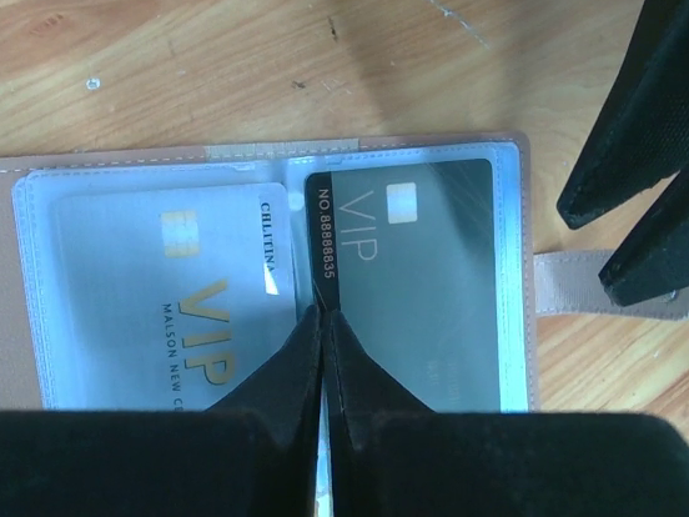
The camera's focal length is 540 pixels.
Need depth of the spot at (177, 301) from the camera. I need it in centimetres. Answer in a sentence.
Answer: I'd say 13.2 centimeters.
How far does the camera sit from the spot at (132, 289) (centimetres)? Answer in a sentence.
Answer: I'd say 12.8 centimeters.
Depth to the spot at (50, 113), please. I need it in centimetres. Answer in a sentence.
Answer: It's roughly 12.5 centimeters from the lens.
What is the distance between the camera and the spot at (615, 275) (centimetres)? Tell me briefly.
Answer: Looks like 12.2 centimeters.
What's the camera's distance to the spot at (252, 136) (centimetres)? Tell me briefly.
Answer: Roughly 14.4 centimeters from the viewpoint.
